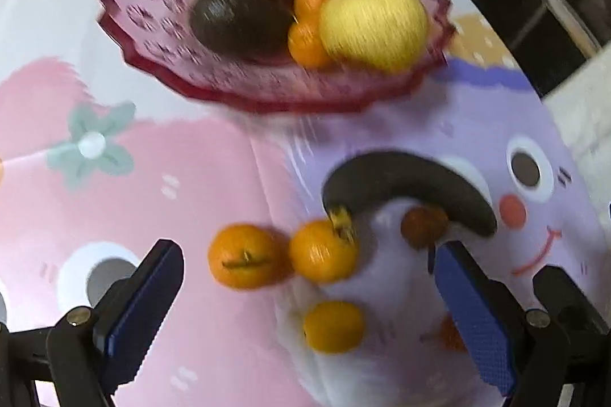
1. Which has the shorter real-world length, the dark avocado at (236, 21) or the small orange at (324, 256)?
The small orange.
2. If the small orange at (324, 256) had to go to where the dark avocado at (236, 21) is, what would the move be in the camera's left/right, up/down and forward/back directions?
58 mm to the left / 146 mm up / 46 mm forward.
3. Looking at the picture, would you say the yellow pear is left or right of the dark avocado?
Right.
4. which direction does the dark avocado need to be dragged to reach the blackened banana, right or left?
Right.
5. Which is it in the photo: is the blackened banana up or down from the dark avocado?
Down.
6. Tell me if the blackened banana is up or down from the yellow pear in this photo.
Down.
